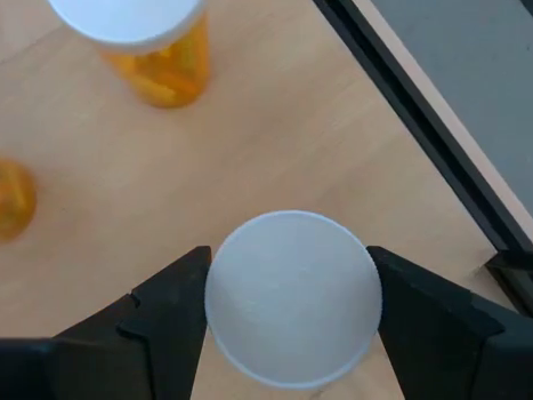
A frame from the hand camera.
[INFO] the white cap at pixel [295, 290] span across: 44 mm.
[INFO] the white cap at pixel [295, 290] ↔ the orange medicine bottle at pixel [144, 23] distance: 82 mm.
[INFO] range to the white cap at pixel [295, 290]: 94 mm.
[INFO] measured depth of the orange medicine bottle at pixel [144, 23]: 101 mm.
